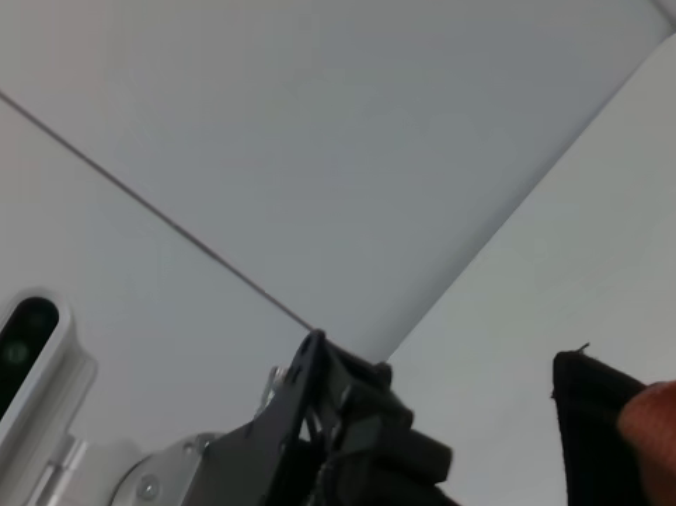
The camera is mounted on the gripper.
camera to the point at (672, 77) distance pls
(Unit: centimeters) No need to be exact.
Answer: 67
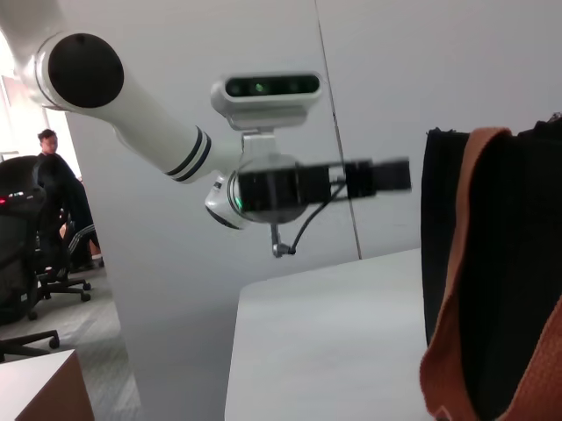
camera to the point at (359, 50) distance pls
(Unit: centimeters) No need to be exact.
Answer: 81
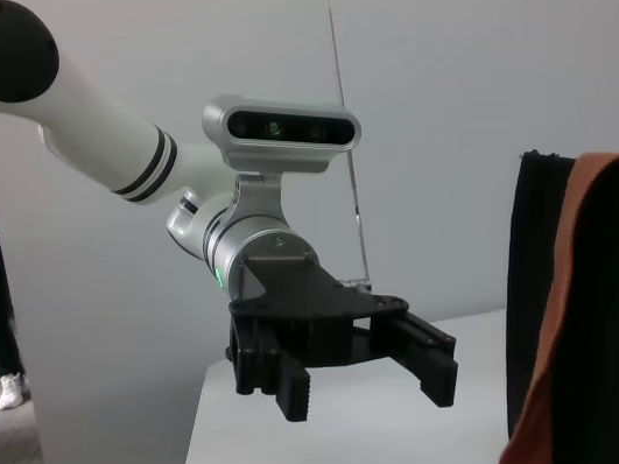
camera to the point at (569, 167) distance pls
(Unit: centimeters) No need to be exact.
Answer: 31
